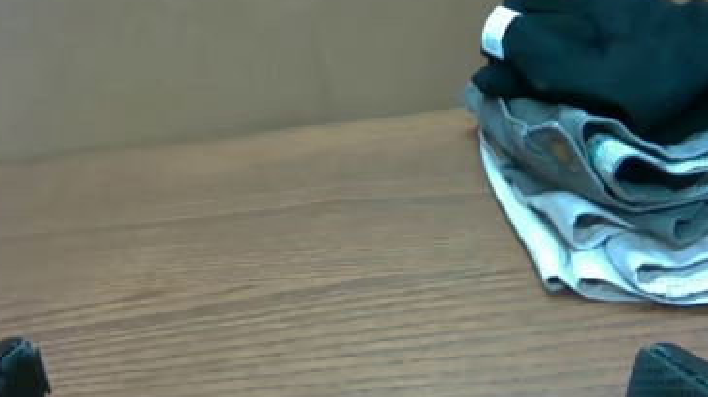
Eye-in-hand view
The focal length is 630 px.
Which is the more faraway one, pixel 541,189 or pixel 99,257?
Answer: pixel 99,257
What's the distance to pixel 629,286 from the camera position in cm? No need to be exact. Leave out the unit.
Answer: 35
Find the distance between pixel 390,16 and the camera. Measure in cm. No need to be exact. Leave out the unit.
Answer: 59
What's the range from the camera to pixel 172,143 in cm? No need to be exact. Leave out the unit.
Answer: 67
